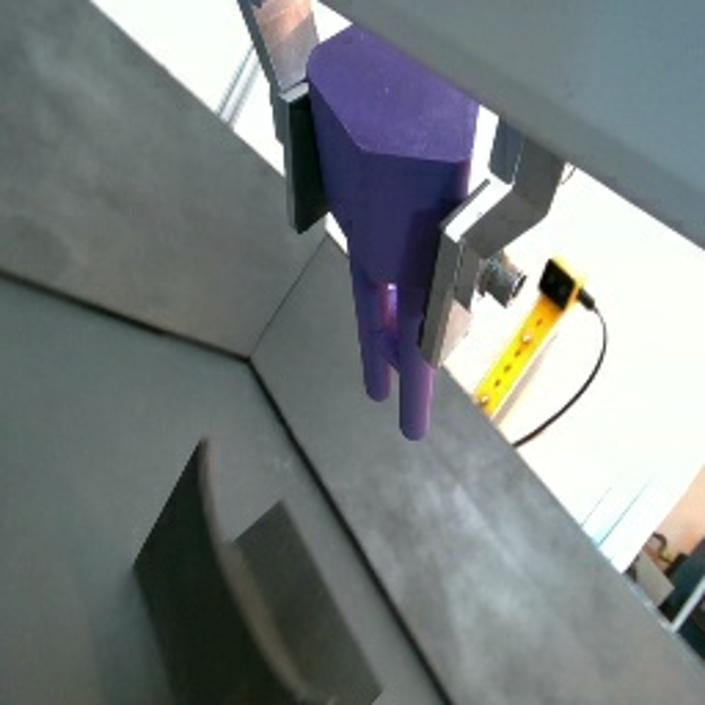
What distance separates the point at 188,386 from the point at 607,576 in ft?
1.418

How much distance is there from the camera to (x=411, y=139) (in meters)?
0.116

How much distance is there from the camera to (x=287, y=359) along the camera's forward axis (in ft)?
1.773

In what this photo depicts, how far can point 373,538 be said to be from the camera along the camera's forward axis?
1.394 ft

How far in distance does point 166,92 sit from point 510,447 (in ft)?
1.559

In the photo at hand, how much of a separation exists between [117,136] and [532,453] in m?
0.551

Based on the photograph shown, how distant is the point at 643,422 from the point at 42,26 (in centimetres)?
67.8

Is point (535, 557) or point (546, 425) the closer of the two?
point (535, 557)

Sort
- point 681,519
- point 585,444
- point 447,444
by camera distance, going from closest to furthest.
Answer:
point 447,444, point 585,444, point 681,519

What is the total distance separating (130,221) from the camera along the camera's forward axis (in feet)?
1.355

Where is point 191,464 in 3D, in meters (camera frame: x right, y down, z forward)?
(-0.084, 0.045, 0.235)

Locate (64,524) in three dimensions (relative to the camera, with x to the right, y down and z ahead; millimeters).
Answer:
(-155, 71, 237)

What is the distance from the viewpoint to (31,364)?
29.7 centimetres

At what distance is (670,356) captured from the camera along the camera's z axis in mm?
502

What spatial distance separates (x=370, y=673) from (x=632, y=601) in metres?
0.294

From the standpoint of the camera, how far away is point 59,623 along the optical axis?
202 mm

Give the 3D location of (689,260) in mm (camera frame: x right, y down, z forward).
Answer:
(411, -85, 508)

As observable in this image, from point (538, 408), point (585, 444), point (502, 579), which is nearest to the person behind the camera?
point (502, 579)

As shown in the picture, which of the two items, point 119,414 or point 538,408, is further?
point 538,408

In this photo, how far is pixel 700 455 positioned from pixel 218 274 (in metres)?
0.550

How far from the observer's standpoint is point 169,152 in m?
0.450

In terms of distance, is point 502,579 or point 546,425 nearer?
point 502,579

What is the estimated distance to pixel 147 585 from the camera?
9.51 inches
